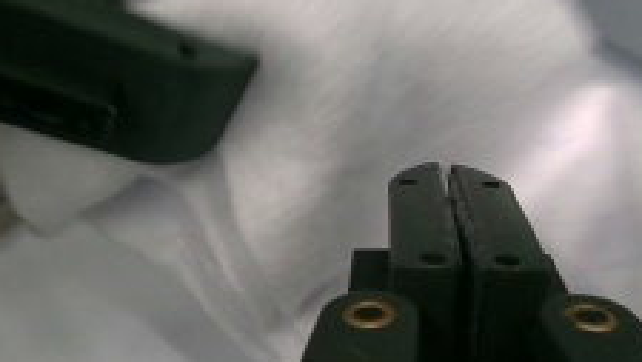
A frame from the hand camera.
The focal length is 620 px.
pixel column 241, row 61 distance to camera (cm): 9.0
pixel column 58, row 135 depth (cm): 8.7
pixel column 9, row 263 distance from pixel column 241, row 61 (cm): 11.3
pixel column 172, row 66 depth (cm): 8.3
pixel column 195, row 29 depth from viewpoint (cm): 9.6
less depth (pixel column 78, row 104 vs pixel column 9, row 263): pixel column 78, row 104
